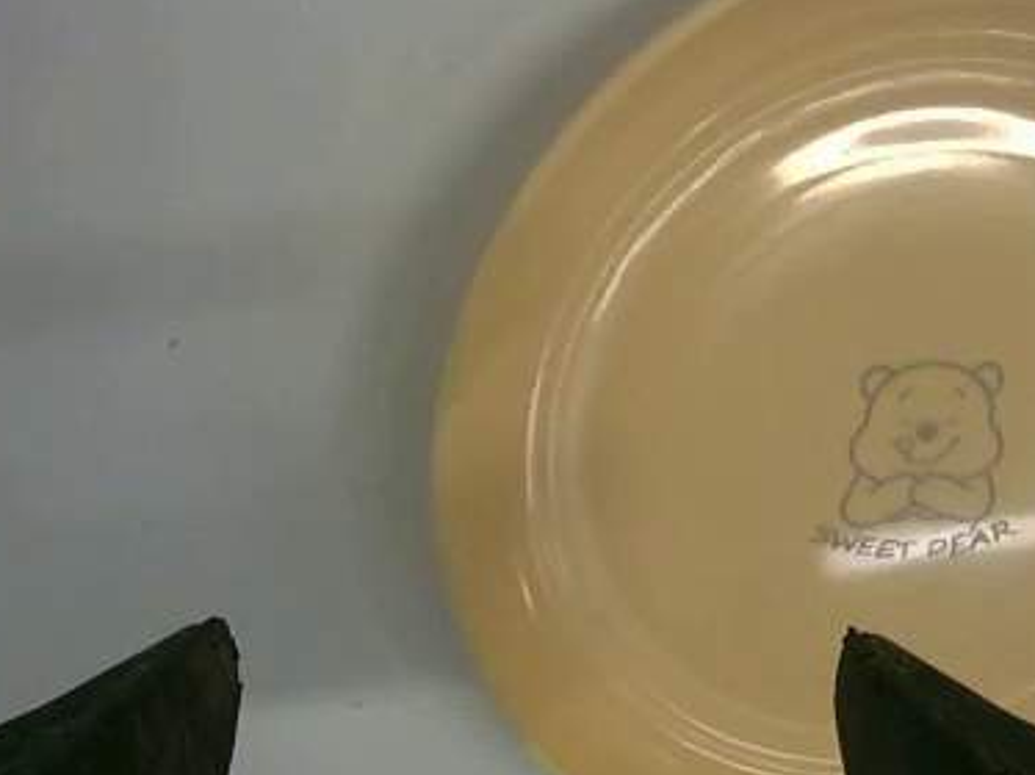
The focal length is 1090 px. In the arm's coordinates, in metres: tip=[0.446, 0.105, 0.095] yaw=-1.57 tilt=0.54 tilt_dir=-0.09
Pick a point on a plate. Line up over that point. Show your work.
Plate: pixel (981, 300)
Going straight down, the gripper lands at: (539, 498)
Error right in the picture ≈ 0.089 m
Error up in the picture ≈ 0.037 m
Picture right, in the arm's axes = (cos(yaw), sin(yaw)) = (cos(-1.57), sin(-1.57)) = (0.001, -1.000)
Picture up, in the arm's axes = (-sin(yaw), cos(yaw)) = (1.000, 0.001)
Move = error right · picture right + error up · picture up = 0.089 · (0.001, -1.000) + 0.037 · (1.000, 0.001) = (0.037, -0.089) m
Goal = tip + move = (0.446, 0.105) + (0.037, -0.089) = (0.483, 0.016) m
Distance to move = √(0.037² + (-0.089)²) = 0.096 m
Lined up to begin with (within 0.02 m)? 0.096 ≥ 0.02, so no
